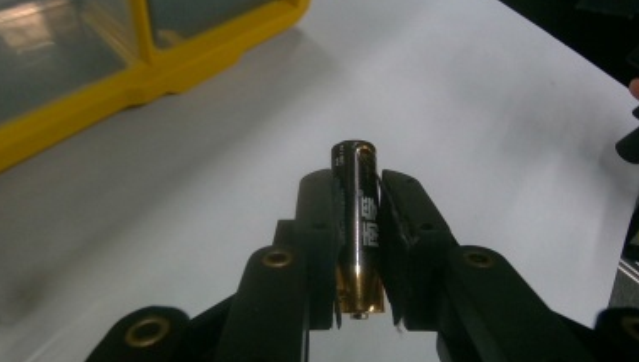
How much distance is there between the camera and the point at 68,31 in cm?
16.9

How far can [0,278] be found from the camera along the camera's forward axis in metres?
0.166

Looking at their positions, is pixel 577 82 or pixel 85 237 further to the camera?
pixel 577 82

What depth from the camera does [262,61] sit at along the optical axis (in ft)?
0.903

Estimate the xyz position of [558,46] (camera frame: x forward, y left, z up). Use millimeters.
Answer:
(408, -270, 152)

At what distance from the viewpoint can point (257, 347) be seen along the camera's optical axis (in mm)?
51

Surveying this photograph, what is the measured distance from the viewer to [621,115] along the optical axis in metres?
0.374

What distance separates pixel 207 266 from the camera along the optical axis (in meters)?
0.193

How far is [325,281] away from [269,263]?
0.044 ft

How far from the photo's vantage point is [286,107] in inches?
10.24

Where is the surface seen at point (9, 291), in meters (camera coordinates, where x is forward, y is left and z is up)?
(0.165, 0.139, -0.050)

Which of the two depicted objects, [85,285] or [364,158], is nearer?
[364,158]

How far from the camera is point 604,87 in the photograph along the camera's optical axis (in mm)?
391

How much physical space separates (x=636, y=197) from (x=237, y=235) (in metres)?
0.342

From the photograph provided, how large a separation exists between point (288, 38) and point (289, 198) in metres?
0.145

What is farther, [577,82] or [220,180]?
[577,82]

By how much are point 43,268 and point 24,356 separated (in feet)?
0.123
